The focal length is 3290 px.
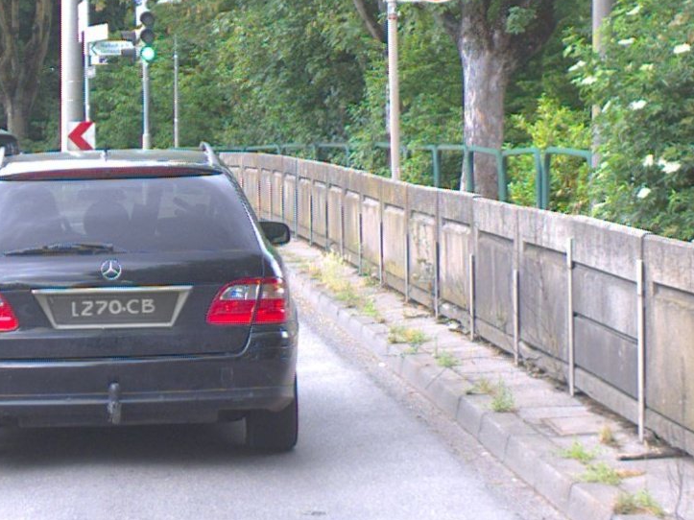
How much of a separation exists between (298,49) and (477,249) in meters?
34.9

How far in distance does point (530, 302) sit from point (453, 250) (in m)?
4.18

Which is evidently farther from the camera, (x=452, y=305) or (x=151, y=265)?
(x=452, y=305)

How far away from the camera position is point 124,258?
47.1 ft

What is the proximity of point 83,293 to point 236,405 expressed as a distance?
0.83 m

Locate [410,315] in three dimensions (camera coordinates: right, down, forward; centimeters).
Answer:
(46, 40, 2383)

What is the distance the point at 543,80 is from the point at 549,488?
34773mm

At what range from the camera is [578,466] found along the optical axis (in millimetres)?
14068

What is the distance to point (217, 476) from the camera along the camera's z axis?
48.9 ft

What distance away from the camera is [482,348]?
20781 millimetres

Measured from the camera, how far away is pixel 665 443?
1478 cm

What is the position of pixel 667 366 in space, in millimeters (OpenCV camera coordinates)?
(1410, 464, 14618)

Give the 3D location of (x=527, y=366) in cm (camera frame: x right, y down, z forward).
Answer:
(105, 62, 1933)

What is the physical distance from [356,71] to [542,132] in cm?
1104

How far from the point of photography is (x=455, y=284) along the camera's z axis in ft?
76.9

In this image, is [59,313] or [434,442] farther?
[434,442]

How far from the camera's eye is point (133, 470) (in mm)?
15070

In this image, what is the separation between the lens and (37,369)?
47.2 ft

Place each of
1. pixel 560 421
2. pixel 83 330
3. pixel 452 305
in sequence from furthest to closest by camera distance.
pixel 452 305 > pixel 560 421 > pixel 83 330

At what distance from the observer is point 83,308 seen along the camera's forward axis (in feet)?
47.3

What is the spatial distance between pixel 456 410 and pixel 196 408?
395 centimetres

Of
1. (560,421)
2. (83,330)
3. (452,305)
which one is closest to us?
(83,330)
